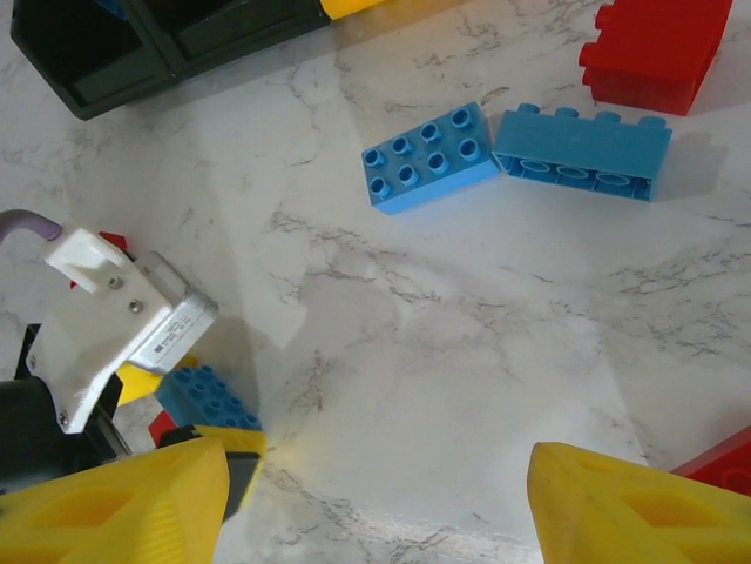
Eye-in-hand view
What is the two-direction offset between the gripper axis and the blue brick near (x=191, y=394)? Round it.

Left 11 cm and down 10 cm.

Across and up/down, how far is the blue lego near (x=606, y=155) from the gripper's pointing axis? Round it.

Right 9 cm and up 4 cm.

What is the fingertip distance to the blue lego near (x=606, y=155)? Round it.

About 15 cm.

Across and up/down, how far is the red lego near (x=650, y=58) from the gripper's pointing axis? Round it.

Right 10 cm and up 8 cm.

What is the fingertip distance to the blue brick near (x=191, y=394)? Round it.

About 21 cm.

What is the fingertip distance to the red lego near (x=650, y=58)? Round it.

About 18 cm.

